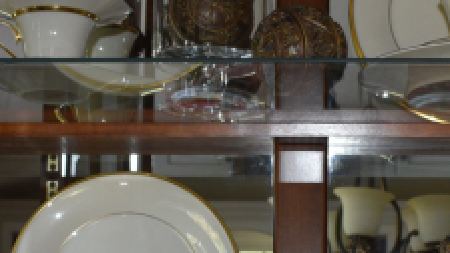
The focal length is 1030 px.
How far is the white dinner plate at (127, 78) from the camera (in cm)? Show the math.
Opposite edges: (54, 65), (201, 65)
Real size: about 15.0 cm
Size in pixels = 201 - 54 = 147 px
Distance = focal length * real size / size in pixels = 1030 * 15.0 / 147 = 105.1 cm
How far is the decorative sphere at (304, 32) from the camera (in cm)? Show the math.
Opposite edges: (251, 39), (345, 41)
Real size: about 9.8 cm
Size in pixels = sqrt((345 - 251)^2 + (41 - 39)^2) = 94 px
Distance = focal length * real size / size in pixels = 1030 * 9.8 / 94 = 107.4 cm
